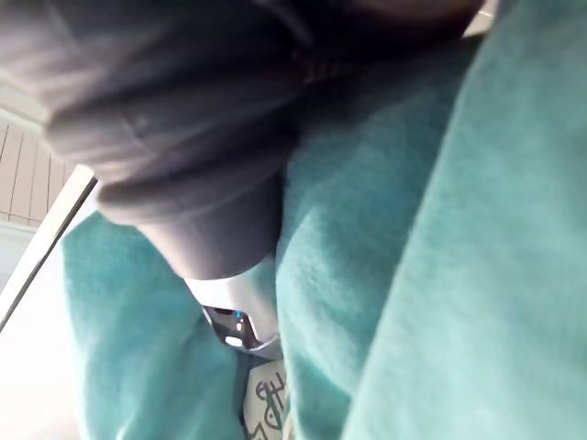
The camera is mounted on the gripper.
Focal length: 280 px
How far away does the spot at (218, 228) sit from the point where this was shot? 6.8 cm
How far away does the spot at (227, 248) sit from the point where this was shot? 7.2 cm
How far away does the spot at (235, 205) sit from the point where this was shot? 6.4 cm
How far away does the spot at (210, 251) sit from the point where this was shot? 7.2 cm
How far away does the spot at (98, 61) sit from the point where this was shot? 4.0 cm
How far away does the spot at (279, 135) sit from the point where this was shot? 6.1 cm
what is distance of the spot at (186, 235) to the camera 6.8 cm
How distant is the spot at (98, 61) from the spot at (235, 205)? 3.4 cm
